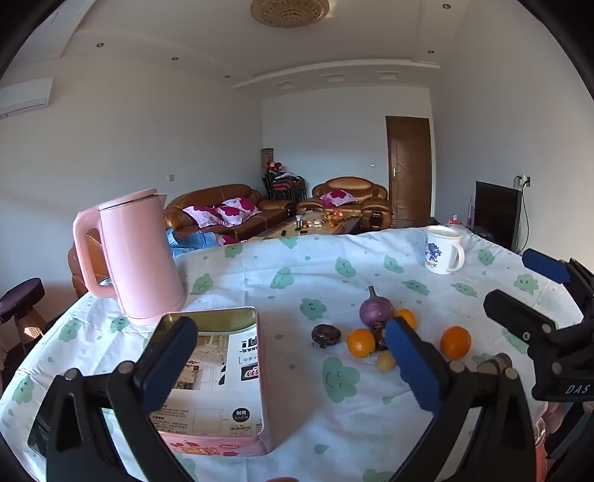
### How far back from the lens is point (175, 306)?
I'd estimate 37.8 cm.

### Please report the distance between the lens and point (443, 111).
254.8 cm.

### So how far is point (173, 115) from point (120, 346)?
About 320.8 cm.

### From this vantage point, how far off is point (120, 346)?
That's 27.2 cm.

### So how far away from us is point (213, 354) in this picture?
Around 27.9 cm.

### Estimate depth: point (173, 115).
Depth: 237.4 cm.

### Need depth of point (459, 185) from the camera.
The depth is 254.2 cm.

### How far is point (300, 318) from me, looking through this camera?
Point (300, 318) sits about 35.3 cm away.

